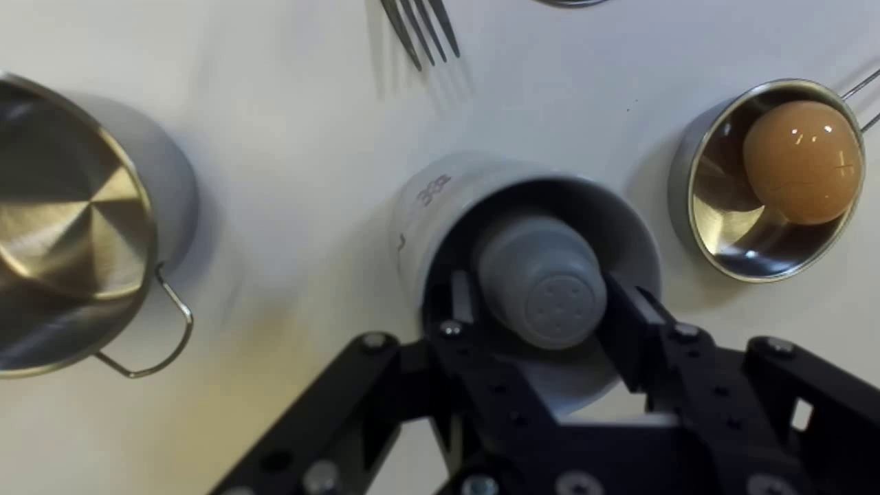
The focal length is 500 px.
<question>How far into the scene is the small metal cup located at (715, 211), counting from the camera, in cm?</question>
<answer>25.8 centimeters.</answer>
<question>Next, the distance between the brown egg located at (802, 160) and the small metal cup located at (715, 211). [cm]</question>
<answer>4.3 centimeters.</answer>
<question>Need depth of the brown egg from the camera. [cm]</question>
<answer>22.7 centimeters.</answer>
